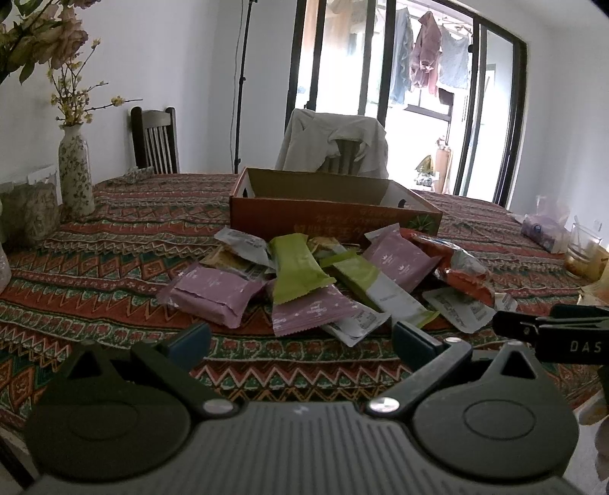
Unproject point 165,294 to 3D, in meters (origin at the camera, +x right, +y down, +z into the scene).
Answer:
(-0.135, 0.040, 0.257)

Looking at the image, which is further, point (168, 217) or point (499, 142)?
point (499, 142)

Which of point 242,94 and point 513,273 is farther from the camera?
point 242,94

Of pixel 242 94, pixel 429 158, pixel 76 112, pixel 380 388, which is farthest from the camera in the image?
pixel 429 158

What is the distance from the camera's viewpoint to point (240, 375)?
0.206 metres

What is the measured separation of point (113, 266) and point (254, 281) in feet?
0.653

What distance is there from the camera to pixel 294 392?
195mm

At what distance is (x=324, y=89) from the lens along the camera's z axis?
1987 millimetres

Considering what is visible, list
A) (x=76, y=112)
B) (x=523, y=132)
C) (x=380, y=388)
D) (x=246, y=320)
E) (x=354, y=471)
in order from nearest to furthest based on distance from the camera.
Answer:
1. (x=354, y=471)
2. (x=380, y=388)
3. (x=246, y=320)
4. (x=76, y=112)
5. (x=523, y=132)

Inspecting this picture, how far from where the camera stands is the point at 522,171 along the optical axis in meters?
2.232

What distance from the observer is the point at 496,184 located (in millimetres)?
2447

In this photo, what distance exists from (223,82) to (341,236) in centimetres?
184.9

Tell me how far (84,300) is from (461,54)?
3820 mm

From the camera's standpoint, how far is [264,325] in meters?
0.261

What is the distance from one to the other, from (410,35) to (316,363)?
10.596 feet

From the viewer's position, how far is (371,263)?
357 millimetres

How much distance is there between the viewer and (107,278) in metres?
0.293

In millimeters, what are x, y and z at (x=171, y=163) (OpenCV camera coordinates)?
(-615, -422, 1185)

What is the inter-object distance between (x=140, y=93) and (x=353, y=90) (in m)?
1.742

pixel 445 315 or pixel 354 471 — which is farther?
pixel 445 315

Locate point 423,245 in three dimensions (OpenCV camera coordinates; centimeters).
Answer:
(15.2, -1.0, 33.9)

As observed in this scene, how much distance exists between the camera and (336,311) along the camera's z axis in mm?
248

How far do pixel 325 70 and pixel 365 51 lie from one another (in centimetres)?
38.7
